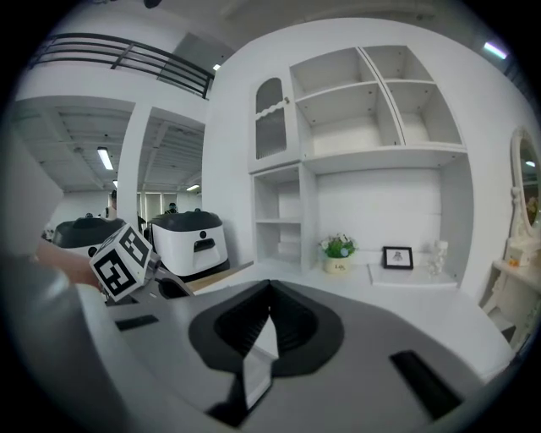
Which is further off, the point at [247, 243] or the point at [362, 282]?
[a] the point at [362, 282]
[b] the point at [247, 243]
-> b
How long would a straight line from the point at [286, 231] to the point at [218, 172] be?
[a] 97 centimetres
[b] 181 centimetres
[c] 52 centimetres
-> a
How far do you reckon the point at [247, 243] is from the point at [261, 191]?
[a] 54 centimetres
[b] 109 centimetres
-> a
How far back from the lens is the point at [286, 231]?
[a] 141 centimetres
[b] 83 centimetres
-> b
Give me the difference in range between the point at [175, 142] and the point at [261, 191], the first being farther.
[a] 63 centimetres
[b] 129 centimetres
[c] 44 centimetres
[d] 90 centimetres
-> b
